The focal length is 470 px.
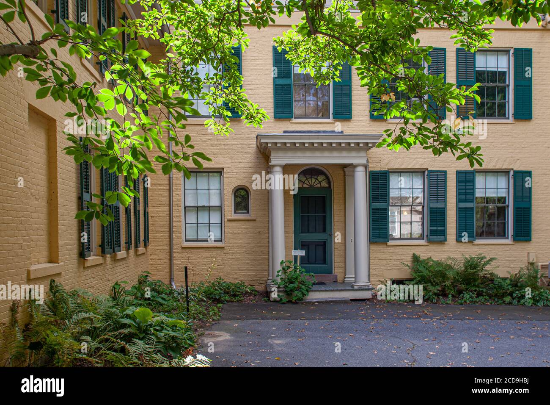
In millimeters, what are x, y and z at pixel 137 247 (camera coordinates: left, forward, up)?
(3487, 11828, -1145)

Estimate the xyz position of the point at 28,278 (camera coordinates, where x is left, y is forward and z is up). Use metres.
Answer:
(3.14, 5.95, -0.98)

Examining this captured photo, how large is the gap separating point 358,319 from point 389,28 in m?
6.35

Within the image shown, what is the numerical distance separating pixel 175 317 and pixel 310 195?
626 centimetres

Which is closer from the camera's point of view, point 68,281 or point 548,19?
point 68,281

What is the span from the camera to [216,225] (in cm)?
1350

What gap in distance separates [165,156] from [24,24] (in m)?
6.95

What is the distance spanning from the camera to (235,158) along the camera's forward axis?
1339 cm

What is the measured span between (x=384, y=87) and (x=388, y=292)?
752 centimetres

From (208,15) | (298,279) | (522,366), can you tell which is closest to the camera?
(522,366)

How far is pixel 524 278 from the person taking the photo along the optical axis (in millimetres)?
12906

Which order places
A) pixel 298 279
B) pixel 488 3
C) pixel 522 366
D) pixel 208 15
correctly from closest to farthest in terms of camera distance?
1. pixel 488 3
2. pixel 522 366
3. pixel 208 15
4. pixel 298 279

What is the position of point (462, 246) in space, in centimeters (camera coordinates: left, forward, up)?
(-545, 1355, -127)

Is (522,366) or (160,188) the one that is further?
(160,188)

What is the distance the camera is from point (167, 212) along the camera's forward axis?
1327 centimetres

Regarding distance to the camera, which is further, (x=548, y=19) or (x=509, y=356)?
(x=548, y=19)

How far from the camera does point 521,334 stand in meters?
8.87

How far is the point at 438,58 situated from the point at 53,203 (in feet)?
36.8

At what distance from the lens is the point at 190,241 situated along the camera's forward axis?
529 inches

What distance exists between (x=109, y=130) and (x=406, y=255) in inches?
426

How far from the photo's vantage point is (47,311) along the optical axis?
612 centimetres

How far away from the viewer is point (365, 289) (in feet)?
41.0

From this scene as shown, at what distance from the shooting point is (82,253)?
7805mm
